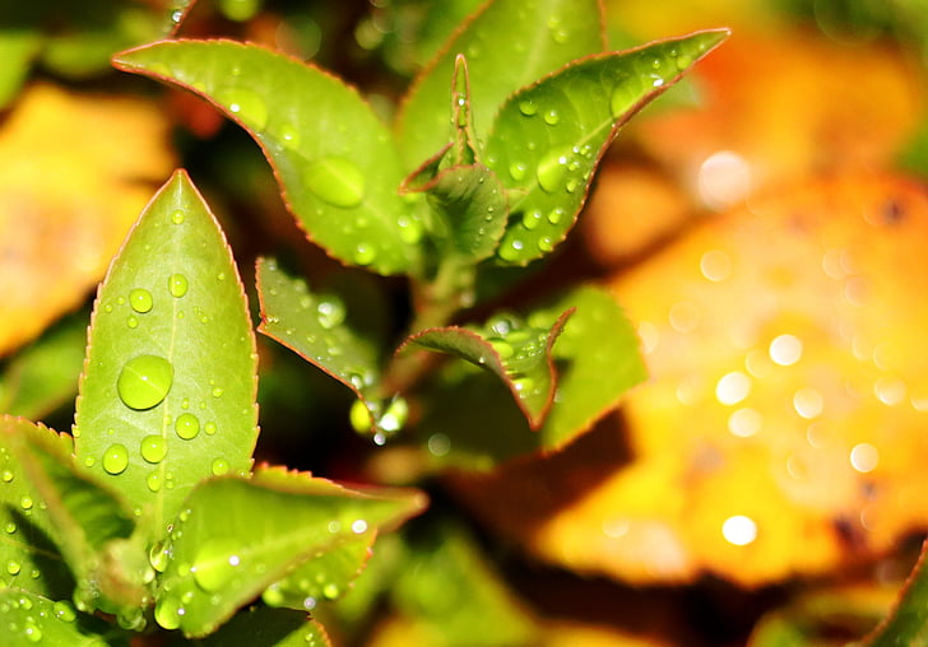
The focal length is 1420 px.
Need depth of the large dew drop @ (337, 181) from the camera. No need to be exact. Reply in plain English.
Looking through the camera, the large dew drop @ (337, 181) is about 5 inches away.
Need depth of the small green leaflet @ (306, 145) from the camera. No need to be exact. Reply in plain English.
Looking through the camera, the small green leaflet @ (306, 145) is about 5 inches away.
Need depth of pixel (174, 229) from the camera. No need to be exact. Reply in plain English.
Looking through the camera, pixel (174, 229) is about 4 inches away.
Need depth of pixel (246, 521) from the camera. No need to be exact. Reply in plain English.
Looking through the camera, pixel (246, 521) is about 4 inches away.
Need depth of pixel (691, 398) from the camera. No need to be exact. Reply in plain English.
Looking through the camera, pixel (691, 398) is about 6 inches away.
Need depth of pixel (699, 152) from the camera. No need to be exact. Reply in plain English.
Looking through the camera, pixel (699, 152) is about 7 inches away.
